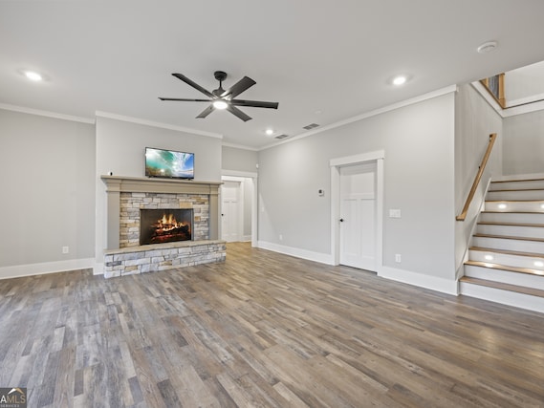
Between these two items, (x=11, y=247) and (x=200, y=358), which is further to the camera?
(x=11, y=247)

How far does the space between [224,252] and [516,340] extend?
4638mm

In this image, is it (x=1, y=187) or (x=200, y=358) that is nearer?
(x=200, y=358)

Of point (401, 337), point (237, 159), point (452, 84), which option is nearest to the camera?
point (401, 337)

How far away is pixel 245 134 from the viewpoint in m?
5.81

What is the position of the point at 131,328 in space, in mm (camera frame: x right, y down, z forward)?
(-1426, 1263, 2504)

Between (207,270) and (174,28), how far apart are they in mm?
3765

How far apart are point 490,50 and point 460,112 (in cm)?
111

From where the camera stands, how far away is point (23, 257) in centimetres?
434

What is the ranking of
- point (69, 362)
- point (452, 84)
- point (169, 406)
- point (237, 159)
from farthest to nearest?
point (237, 159) → point (452, 84) → point (69, 362) → point (169, 406)

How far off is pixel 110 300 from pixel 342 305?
301 centimetres

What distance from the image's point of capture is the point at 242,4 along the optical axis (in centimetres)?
207

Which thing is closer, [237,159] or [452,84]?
[452,84]

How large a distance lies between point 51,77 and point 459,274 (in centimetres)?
625

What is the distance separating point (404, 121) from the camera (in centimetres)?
403

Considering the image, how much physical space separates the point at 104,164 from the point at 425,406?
5.44 meters

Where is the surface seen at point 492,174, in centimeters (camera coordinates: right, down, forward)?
(460, -62, 513)

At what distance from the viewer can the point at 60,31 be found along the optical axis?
7.87ft

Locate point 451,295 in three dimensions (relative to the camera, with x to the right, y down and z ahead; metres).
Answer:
(2.50, 1.27, 3.42)

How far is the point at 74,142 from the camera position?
4769 millimetres

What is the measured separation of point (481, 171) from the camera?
3963 millimetres

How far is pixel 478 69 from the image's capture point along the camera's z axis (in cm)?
305

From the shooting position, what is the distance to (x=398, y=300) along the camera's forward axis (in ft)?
10.7
